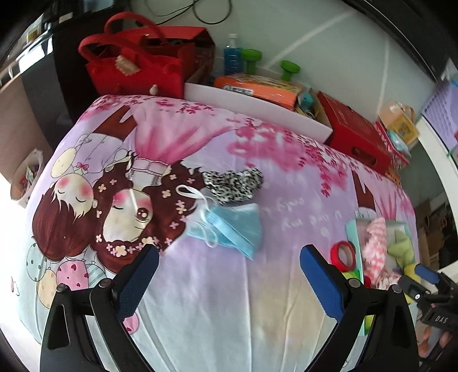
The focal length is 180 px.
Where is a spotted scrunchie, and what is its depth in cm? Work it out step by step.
Pixel: (229, 186)
Edge pixels: (208, 188), (262, 183)
Span in the image = sqrt((262 - 208)^2 + (188 - 183)^2) = 54 px
True span ≈ 7.5 cm
Distance = focal length * true span / span in the image = 180 * 7.5 / 54 = 25.0 cm
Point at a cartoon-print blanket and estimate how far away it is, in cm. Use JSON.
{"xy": [213, 309], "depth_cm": 18.4}
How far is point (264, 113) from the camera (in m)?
0.396
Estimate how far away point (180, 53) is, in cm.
27.8
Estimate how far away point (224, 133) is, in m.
0.336
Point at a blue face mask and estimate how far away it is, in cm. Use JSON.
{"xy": [236, 227], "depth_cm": 20.7}
